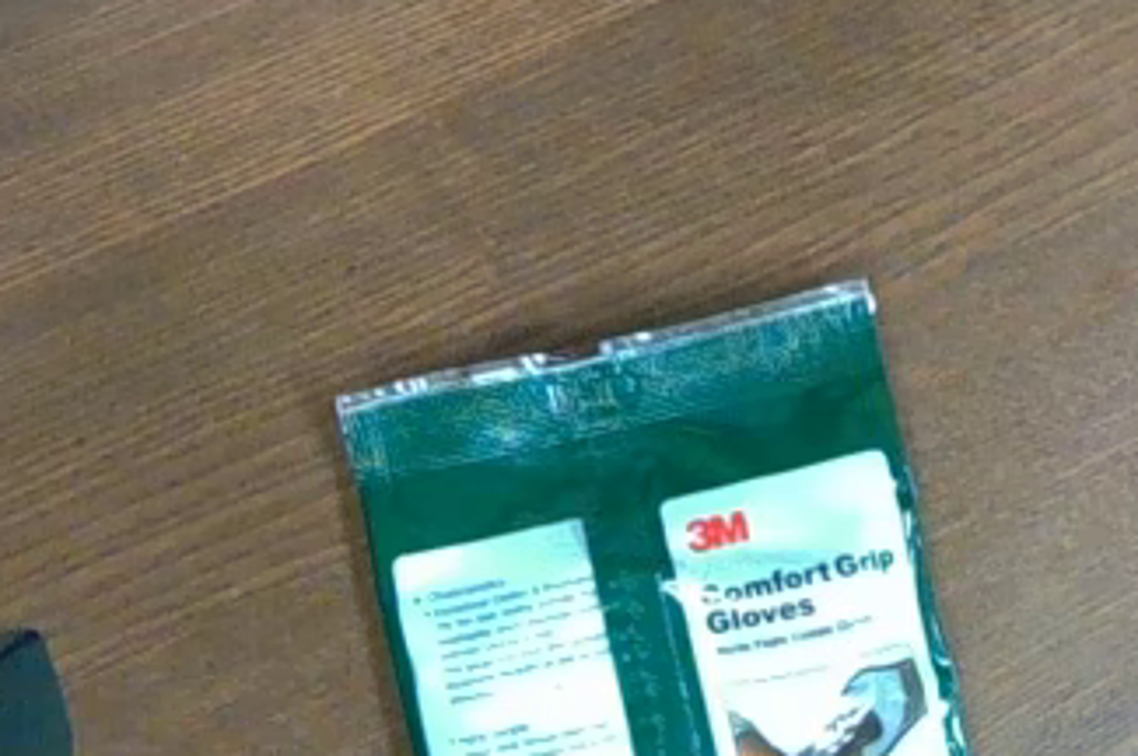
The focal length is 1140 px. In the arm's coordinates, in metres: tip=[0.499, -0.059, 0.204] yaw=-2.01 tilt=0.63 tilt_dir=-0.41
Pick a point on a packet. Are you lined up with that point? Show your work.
Packet: pixel (642, 498)
Where the gripper would land, going straight down: (643, 552)
Gap right in the picture ≈ -0.001 m
Gap up in the picture ≈ 0.013 m
Picture right, in the arm's axes = (cos(yaw), sin(yaw)) = (cos(-2.01), sin(-2.01)) = (-0.425, -0.905)
Picture up, in the arm's axes = (-sin(yaw), cos(yaw)) = (0.905, -0.425)
Move = gap right × picture right + gap up × picture up = -0.001 × (-0.425, -0.905) + 0.013 × (0.905, -0.425) = (0.012, -0.005) m
Goal = tip + move = (0.499, -0.059) + (0.012, -0.005) = (0.511, -0.064) m
Distance to move = √(0.012² + (-0.005)²) = 0.013 m
Lined up (within 0.02 m)? 0.013 < 0.02, so yes
